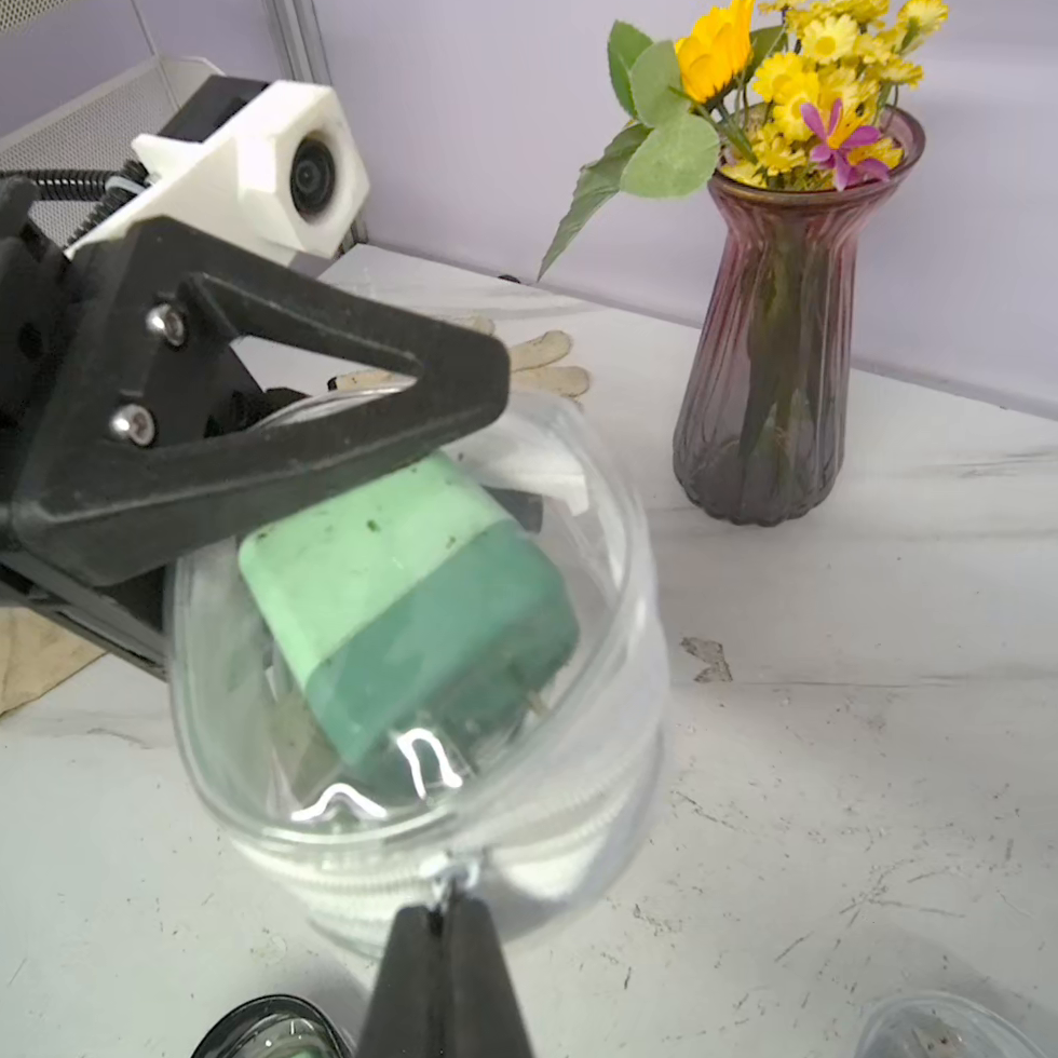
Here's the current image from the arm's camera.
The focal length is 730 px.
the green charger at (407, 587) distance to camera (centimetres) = 11.0
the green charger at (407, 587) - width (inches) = 1.6
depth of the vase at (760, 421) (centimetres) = 43.2
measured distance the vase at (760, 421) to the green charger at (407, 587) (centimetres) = 38.4
